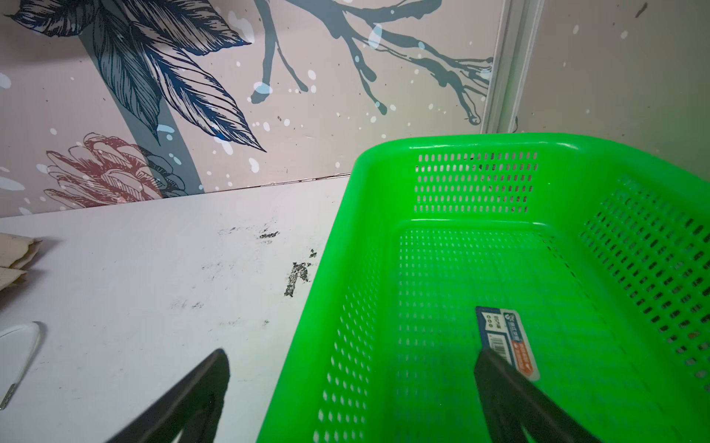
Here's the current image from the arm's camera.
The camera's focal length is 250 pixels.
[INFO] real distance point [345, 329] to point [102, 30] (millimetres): 544
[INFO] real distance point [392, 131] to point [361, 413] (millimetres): 421
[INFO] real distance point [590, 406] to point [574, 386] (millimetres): 11
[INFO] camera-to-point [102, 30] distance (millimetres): 373
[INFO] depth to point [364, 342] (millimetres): 171
